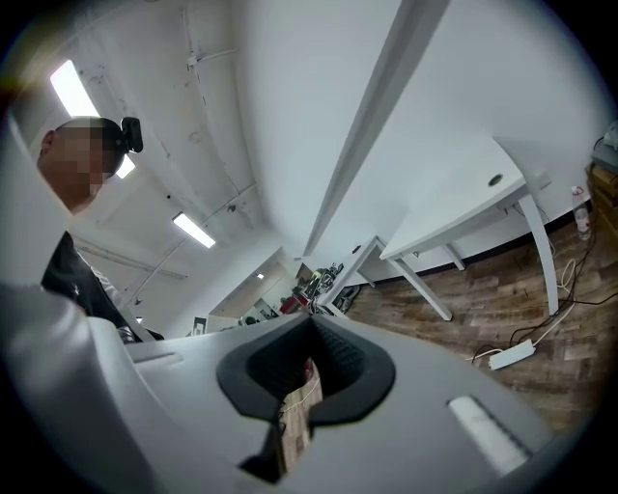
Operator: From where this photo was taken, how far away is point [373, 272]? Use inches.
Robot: I'd estimate 84.9 inches.
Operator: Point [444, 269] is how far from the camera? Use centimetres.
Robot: Approximately 110.8 centimetres.
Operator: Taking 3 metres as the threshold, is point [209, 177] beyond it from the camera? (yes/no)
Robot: No.
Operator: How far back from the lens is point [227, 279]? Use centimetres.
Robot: Point [227, 279] sits about 358.8 centimetres away.
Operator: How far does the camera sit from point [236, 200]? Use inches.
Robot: The camera is 103.6 inches from point [236, 200].
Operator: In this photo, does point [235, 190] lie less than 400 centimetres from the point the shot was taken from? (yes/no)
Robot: Yes.
